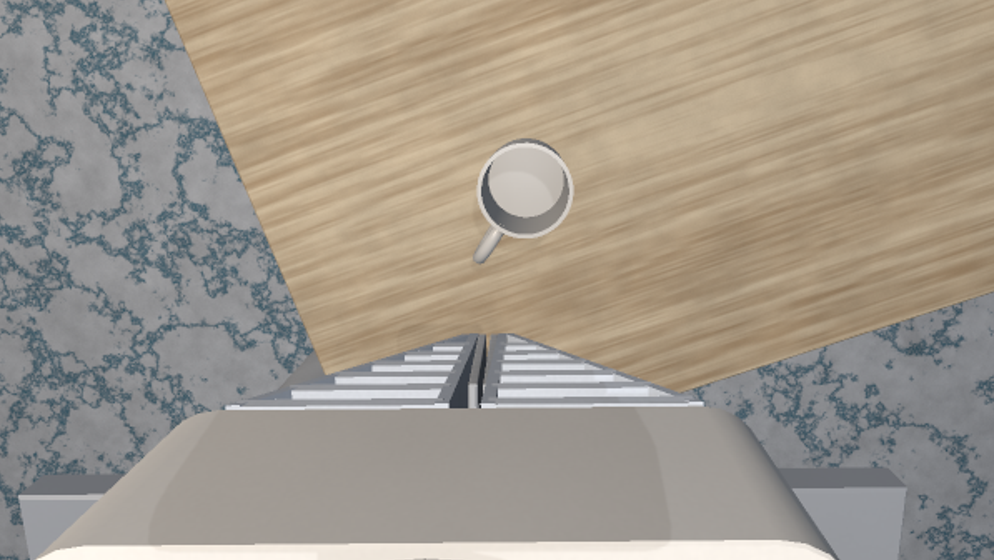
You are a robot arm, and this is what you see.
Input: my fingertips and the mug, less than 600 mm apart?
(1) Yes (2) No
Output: 1
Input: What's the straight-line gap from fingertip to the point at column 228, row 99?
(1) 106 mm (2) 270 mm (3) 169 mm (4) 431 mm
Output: 4
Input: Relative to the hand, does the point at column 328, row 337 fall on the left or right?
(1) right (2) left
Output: 2
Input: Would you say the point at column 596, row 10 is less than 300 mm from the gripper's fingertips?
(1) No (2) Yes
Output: 1
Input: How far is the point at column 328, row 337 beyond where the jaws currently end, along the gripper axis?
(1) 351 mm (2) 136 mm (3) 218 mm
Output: 1
